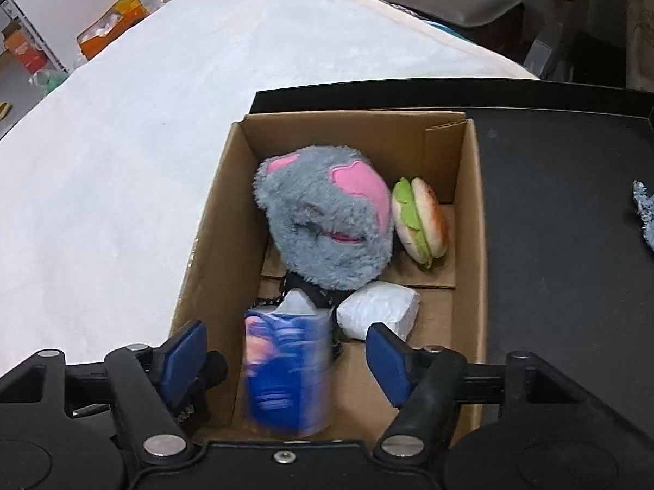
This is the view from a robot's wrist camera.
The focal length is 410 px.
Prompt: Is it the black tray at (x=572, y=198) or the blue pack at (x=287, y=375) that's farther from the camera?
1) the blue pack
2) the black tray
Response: 2)

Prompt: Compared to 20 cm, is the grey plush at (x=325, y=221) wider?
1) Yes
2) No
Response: 2)

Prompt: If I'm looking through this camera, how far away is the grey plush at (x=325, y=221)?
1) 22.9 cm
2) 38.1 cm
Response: 1)

